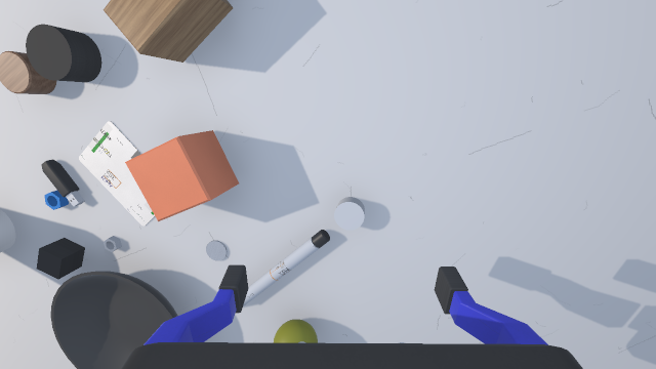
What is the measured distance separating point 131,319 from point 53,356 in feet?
0.453

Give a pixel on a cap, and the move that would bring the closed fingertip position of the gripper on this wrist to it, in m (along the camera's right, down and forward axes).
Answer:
[350,213], offset (0.010, -0.027, 0.077)

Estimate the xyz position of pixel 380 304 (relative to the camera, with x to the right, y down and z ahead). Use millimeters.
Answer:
(47, 108, 274)

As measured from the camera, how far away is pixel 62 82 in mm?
266

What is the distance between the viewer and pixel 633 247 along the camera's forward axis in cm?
22.8

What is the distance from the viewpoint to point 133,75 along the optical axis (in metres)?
0.254

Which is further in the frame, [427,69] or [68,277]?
[68,277]

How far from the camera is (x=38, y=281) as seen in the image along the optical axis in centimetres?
33.2

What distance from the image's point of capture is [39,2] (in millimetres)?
251

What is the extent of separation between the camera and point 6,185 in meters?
0.305

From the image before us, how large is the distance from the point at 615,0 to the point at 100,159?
0.407 meters

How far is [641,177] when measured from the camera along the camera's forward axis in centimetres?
21.5

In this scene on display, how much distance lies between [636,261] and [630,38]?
160 millimetres

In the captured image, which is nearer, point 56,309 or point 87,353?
point 56,309

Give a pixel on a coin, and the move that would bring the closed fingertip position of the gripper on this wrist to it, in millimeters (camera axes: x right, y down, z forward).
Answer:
[216, 250], offset (-111, 11, 119)

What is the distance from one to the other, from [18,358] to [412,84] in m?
0.540

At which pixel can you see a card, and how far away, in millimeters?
(115, 171), 280 millimeters

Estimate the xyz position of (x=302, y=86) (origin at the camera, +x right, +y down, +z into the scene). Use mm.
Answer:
(-19, -75, 235)

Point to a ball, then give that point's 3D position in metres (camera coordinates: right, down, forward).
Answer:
(295,332), at (-0.028, 0.127, 0.262)

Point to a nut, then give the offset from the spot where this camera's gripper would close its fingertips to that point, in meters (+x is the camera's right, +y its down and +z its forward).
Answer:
(111, 242), offset (-0.221, 0.007, 0.137)

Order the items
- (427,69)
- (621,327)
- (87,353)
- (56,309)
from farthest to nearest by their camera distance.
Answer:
(87,353), (56,309), (621,327), (427,69)

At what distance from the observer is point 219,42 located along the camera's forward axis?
0.236 meters

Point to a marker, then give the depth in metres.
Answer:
(287, 264), 0.265 metres
